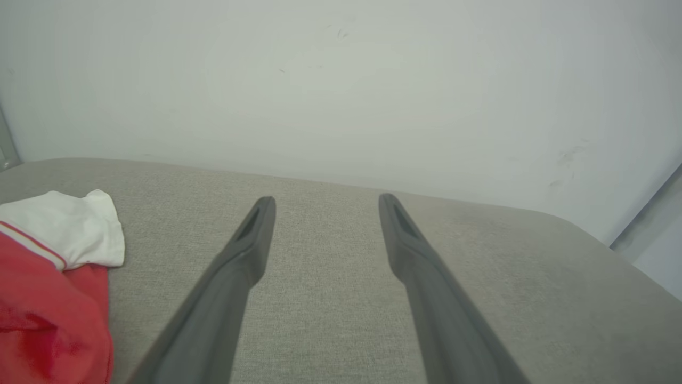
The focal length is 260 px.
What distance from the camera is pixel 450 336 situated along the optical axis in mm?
55

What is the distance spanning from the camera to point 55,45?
444mm

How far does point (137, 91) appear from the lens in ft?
1.65

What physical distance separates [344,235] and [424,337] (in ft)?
0.92

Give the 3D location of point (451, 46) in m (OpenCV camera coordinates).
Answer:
(0.237, -0.292, 0.546)

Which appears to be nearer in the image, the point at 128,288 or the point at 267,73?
the point at 128,288

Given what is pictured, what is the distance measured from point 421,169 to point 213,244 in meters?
0.54

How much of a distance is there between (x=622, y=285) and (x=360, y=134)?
54.0 cm

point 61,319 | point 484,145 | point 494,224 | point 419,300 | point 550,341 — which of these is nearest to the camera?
point 419,300

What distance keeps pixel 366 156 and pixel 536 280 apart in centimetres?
40.9

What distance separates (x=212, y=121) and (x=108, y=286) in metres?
0.41

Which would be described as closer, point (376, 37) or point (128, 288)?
point (128, 288)

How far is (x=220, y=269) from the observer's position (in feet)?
0.24

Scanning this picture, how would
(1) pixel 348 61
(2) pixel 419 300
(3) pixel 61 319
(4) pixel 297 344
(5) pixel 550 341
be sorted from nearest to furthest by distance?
1. (2) pixel 419 300
2. (3) pixel 61 319
3. (4) pixel 297 344
4. (5) pixel 550 341
5. (1) pixel 348 61

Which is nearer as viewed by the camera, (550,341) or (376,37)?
(550,341)

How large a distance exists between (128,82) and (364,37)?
1.547ft

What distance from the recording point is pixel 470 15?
52.2cm

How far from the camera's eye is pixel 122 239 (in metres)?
0.25

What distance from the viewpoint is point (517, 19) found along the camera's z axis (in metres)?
0.54

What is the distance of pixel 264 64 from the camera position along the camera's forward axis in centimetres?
51.3

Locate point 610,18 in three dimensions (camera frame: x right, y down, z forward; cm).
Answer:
(63.4, -38.7, 56.2)

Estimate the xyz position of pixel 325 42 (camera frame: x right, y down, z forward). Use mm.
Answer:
(-27, -278, 510)

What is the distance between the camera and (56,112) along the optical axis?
0.50 meters
